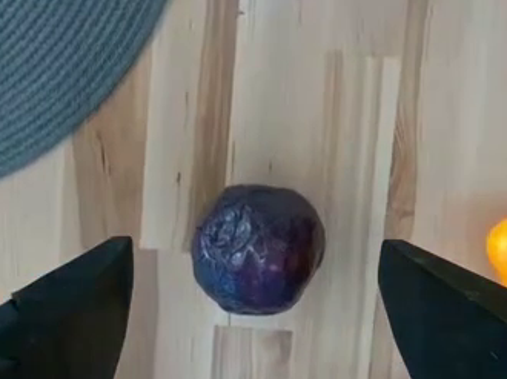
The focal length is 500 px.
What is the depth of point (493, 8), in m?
0.256
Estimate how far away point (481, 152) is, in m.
0.262
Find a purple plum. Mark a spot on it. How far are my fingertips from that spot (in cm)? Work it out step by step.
Where the fingertips would meet: pixel (267, 263), depth ≈ 11.0 cm
Purple plum: pixel (258, 247), depth ≈ 21.8 cm
Forward = object depth - fingertip depth = 21.8 - 11.0 = 10.8 cm
Right of the fingertips ≈ 0.6 cm
Down from the fingertips ≈ 1.2 cm
Total distance = sqrt(forward^2 + right^2 + down^2) = sqrt(10.8^2 + 0.6^2 + 1.2^2) = 10.9 cm
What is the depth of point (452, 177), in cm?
26.4
